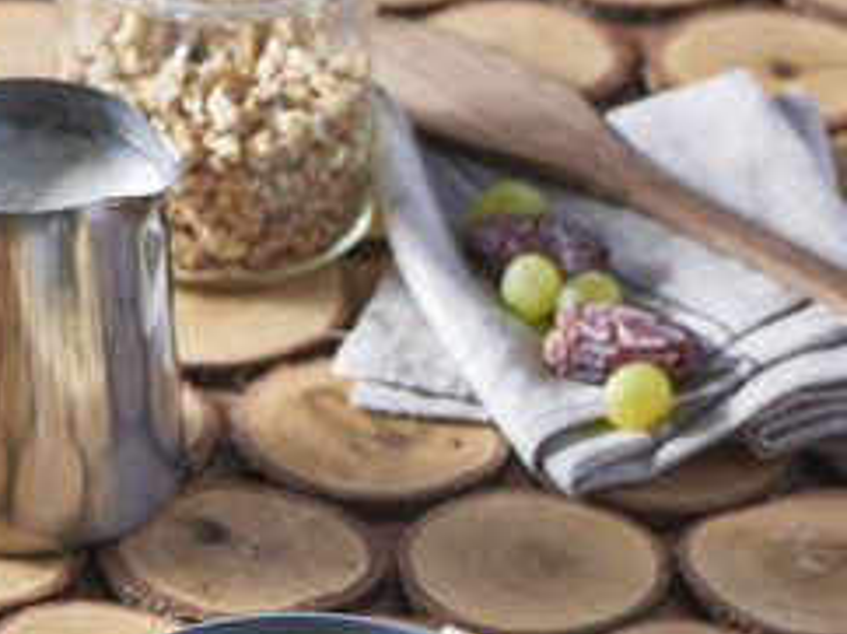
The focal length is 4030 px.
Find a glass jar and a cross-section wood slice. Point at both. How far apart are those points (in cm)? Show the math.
Glass jar: pixel (232, 22), depth ≈ 115.3 cm
Cross-section wood slice: pixel (246, 555), depth ≈ 109.2 cm
Gap across the image ≈ 15.3 cm
Depth gap = 115.3 − 109.2 = 6.1 cm
Distance = √(gap across the image² + depth gap²) = √(15.3² + 6.1²) = 16.5 cm
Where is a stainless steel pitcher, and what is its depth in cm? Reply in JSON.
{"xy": [8, 317], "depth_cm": 104.5}
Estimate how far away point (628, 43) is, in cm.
129.0
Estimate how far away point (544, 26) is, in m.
1.29
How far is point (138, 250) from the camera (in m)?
1.05
